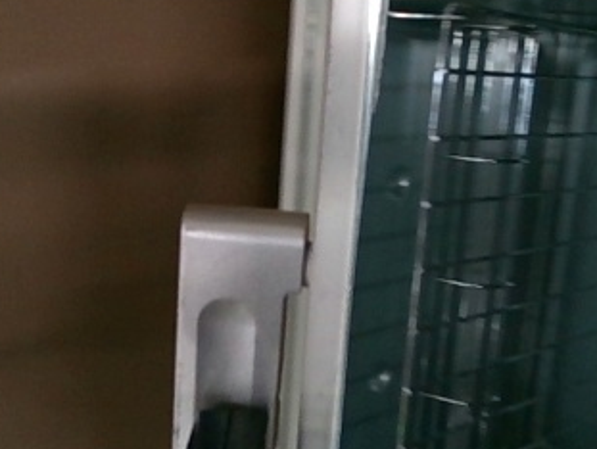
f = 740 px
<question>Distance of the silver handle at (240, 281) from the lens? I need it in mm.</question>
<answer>About 151 mm</answer>
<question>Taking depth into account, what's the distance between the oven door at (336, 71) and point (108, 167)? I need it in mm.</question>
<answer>About 179 mm</answer>
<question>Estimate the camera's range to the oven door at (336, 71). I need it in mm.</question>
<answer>About 134 mm</answer>
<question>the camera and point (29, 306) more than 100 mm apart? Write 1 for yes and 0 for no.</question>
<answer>1</answer>
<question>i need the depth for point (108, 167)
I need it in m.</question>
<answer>About 0.292 m</answer>
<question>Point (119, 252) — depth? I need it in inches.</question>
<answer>About 11.9 in</answer>
